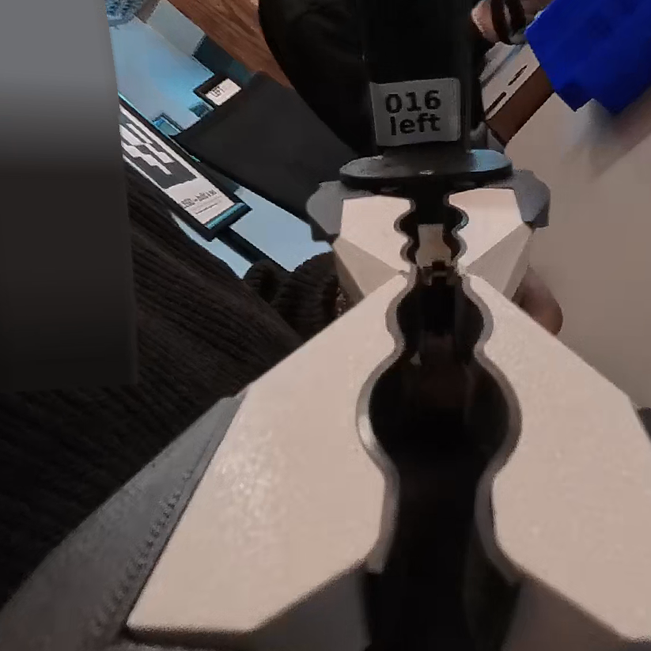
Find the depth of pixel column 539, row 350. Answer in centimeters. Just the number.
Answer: 10.1
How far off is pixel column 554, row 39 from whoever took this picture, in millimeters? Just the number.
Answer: 467
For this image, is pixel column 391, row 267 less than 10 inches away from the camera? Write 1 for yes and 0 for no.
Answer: 1
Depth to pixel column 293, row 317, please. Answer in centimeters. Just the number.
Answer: 38.2
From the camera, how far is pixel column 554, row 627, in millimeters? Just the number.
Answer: 64
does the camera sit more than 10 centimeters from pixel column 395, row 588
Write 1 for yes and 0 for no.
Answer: 1
